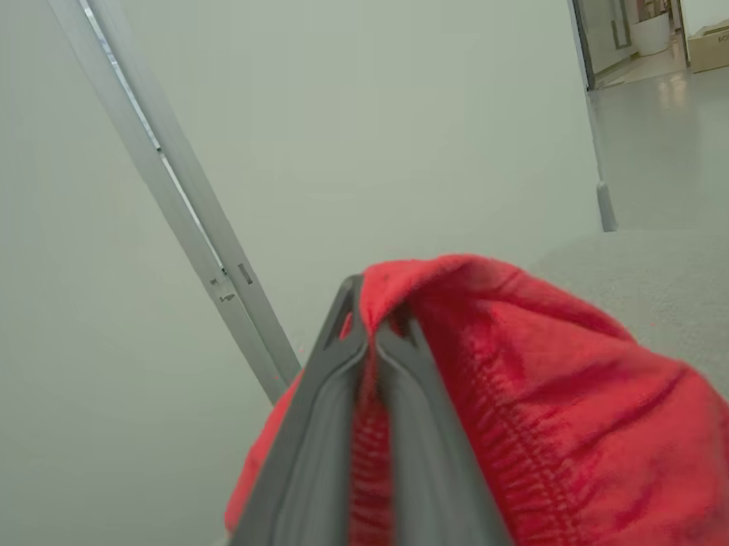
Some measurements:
| extra depth of the surface at 319,152 over the surface at 699,300 | 11.8 inches |
| Euclidean the surface at 188,256–the surface at 319,152 | 10.0 inches |
| distance the surface at 66,110 to the surface at 65,430 | 14.1 inches |
| estimated depth of the surface at 65,430 | 17.4 inches |
| measured depth of the surface at 188,256 | 20.3 inches |
